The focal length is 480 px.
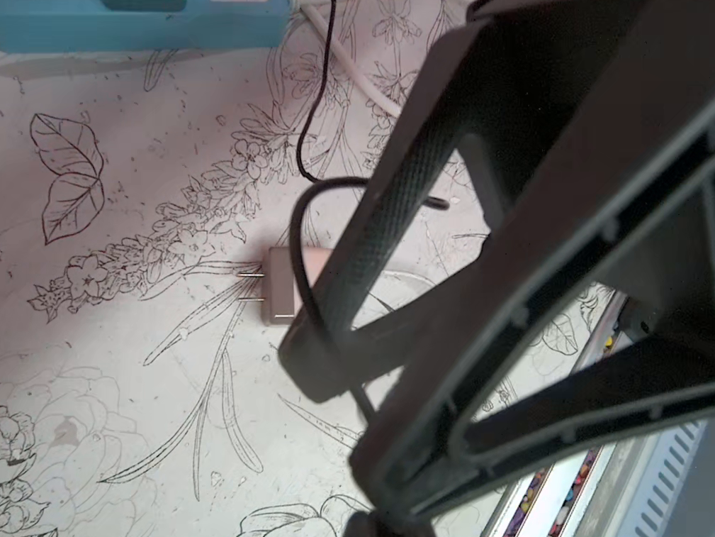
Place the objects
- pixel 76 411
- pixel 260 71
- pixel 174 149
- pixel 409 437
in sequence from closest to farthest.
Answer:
pixel 409 437 → pixel 76 411 → pixel 174 149 → pixel 260 71

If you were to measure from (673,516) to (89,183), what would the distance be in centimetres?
45.2

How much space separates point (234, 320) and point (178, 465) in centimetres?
7.6

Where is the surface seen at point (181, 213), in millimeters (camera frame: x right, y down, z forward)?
(-99, -29, 281)

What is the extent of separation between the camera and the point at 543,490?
1.055 feet

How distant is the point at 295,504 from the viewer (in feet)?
0.89

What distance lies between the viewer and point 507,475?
7.5cm

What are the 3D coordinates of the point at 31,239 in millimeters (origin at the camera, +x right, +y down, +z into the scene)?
(-164, -14, 257)

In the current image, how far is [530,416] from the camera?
7.7cm

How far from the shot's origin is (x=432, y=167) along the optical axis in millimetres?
97

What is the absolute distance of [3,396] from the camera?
0.24m

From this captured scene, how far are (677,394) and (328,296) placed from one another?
64mm

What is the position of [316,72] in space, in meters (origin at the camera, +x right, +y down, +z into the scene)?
(-0.026, -0.122, 0.322)

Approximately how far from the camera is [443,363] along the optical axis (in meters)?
0.07

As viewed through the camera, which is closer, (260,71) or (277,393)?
(277,393)

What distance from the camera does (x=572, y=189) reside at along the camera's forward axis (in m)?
0.06

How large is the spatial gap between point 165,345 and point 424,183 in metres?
0.21

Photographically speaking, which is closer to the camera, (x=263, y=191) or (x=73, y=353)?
(x=73, y=353)

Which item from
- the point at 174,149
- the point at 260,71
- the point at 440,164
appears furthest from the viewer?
the point at 260,71

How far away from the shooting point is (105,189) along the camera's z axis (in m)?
0.27

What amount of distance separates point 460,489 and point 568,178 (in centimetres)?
4.7

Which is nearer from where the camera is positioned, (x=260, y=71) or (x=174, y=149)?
(x=174, y=149)

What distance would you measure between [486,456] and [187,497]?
23.1 cm
